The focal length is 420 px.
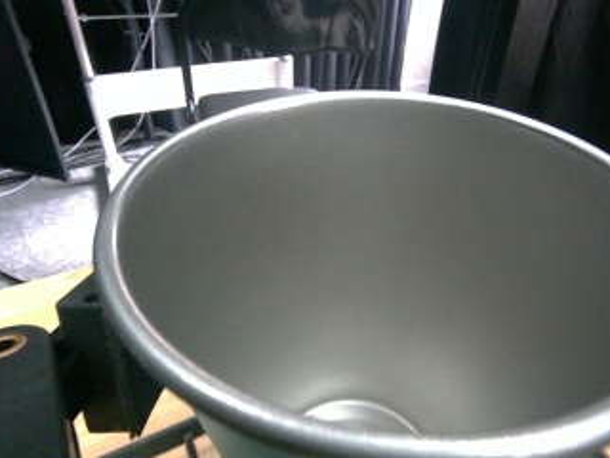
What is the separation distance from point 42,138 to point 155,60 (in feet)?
1.917

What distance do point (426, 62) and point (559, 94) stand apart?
1255 millimetres

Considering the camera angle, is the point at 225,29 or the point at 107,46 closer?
the point at 225,29

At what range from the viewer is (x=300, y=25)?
0.902 meters

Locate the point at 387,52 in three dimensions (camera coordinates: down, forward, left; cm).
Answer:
(-94.4, 218.8, -44.6)

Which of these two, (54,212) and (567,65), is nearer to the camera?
(567,65)

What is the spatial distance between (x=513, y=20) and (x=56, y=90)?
1.715 meters

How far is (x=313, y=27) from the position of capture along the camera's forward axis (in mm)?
903

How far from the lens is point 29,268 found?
1283 mm

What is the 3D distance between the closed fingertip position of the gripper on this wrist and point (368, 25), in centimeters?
91.0

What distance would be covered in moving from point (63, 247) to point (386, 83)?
1.762 metres

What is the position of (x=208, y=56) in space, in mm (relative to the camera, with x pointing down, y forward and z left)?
(-732, 1773, 405)

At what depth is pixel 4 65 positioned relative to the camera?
1.260 m

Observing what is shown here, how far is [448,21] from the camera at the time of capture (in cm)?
119.9

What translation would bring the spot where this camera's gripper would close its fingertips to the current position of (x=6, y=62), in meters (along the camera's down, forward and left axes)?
(-0.496, 1.135, 0.885)

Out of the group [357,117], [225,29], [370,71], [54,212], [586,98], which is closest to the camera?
[357,117]

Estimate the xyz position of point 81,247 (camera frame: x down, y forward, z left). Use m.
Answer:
(0.058, 1.362, 0.717)

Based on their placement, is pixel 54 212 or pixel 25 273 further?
pixel 54 212

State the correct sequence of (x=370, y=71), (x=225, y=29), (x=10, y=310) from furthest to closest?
(x=370, y=71), (x=225, y=29), (x=10, y=310)

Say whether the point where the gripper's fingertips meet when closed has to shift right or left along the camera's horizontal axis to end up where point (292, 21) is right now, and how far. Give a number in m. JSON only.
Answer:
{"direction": "left", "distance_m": 0.041}

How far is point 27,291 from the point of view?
0.332 meters

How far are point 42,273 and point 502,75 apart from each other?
1.533 m

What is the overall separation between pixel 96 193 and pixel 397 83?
5.386ft

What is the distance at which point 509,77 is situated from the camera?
4.210 ft

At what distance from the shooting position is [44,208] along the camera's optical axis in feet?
5.046

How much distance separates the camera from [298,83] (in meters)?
2.056

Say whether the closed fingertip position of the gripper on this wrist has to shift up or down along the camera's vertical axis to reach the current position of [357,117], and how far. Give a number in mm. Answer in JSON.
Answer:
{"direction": "up", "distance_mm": 36}
